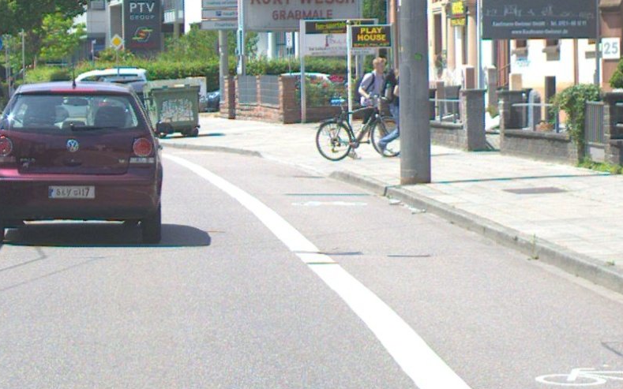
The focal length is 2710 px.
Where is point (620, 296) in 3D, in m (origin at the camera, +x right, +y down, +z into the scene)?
(2.19, 0.72, 19.37)

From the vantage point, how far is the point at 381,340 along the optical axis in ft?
52.7

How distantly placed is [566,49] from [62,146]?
3367 cm

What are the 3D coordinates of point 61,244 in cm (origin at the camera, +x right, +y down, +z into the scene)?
(-231, 46, 2496)

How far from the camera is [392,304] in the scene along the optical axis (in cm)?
1849

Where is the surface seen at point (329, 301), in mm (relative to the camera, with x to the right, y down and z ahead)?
(124, 741, 18825)

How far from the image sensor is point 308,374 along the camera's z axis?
1425 centimetres

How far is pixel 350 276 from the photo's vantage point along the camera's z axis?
21.0 m

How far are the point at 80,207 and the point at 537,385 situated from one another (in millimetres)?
10216

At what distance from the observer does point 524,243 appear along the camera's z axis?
25085 millimetres

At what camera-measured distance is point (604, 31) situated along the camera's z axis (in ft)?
161

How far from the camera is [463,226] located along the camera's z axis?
2813 cm

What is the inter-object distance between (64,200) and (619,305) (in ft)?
20.6

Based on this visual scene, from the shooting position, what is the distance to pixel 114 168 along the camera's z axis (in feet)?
77.4

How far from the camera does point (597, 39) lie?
4907 cm
